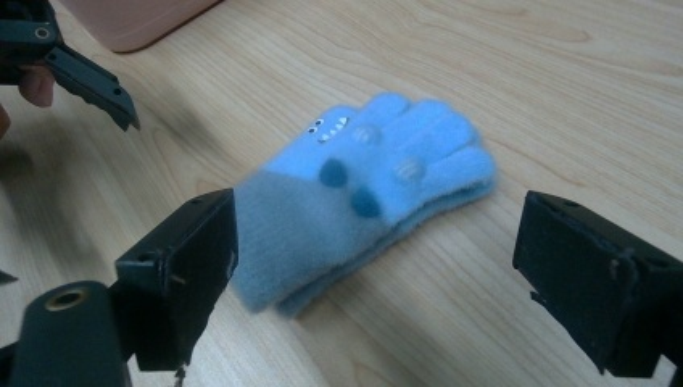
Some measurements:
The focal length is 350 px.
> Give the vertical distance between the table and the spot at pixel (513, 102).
0.0 inches
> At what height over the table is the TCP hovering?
2.1 inches
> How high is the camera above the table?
6.0 inches
